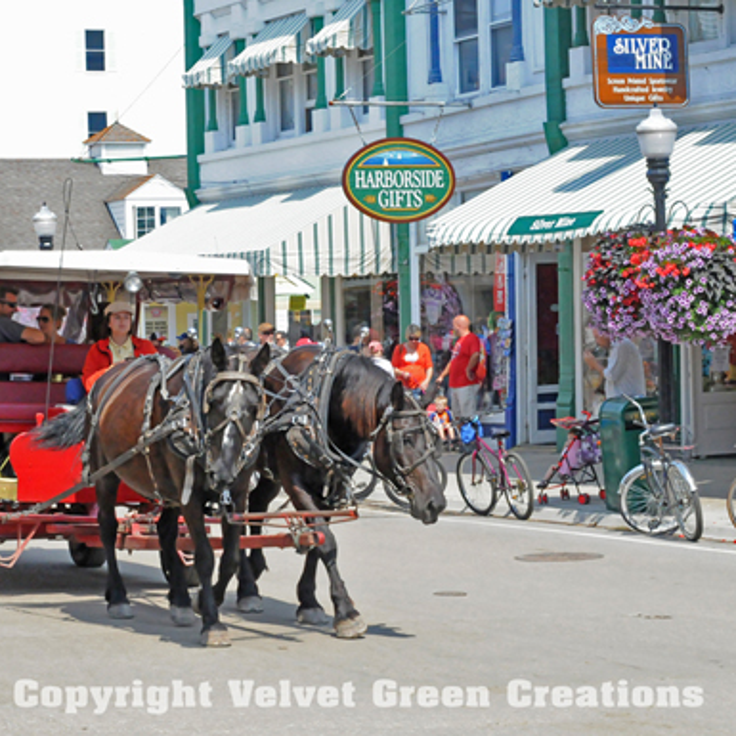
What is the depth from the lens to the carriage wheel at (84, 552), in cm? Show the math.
Opposite edges: (68, 551), (105, 559)
Real size across the view ≈ 30.0 cm
Size in pixels = √((105 - 68)² + (559 - 551)²) = 38 px
Focal length ≈ 1650 px
Distance from the camera = focal length · real size / size in pixels = 1650 · 30.0 / 38 = 1302.6 cm
